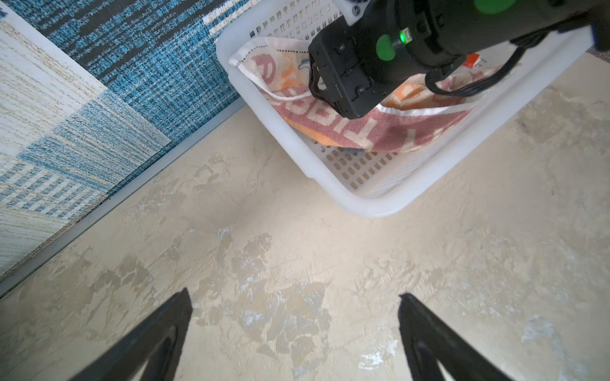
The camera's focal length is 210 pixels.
depth to the point at (455, 307): 0.220 metres.
depth to the point at (401, 119): 0.234 metres.
depth to the point at (203, 19): 0.280 metres.
